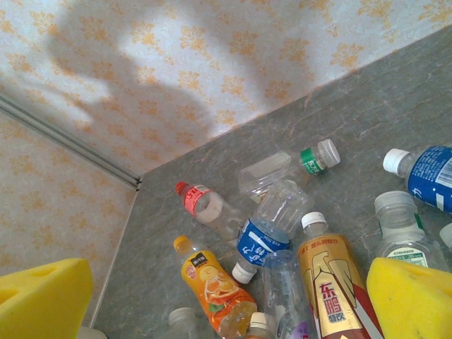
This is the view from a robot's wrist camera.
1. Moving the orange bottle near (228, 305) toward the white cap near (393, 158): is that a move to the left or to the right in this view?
right
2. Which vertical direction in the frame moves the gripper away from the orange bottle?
up
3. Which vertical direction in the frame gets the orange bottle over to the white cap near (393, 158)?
up
